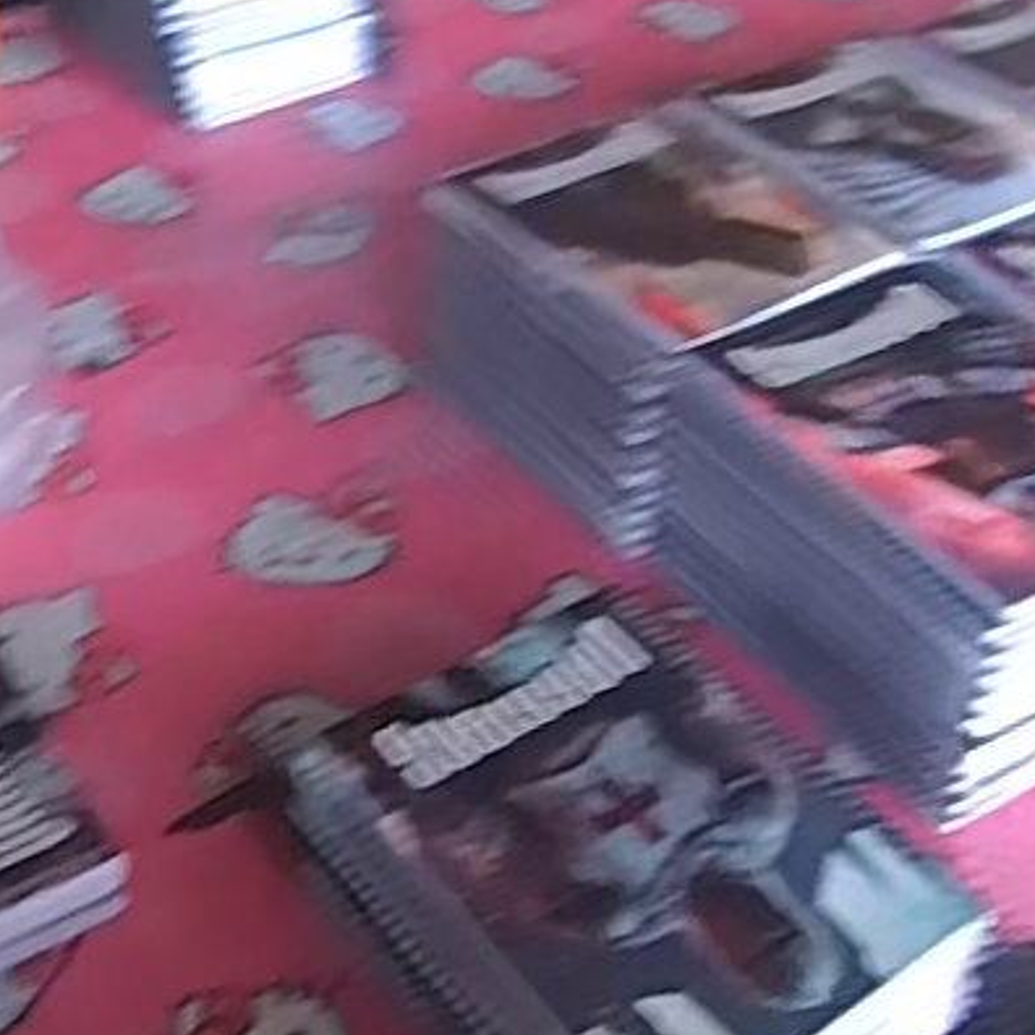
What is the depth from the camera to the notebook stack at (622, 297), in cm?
82.2
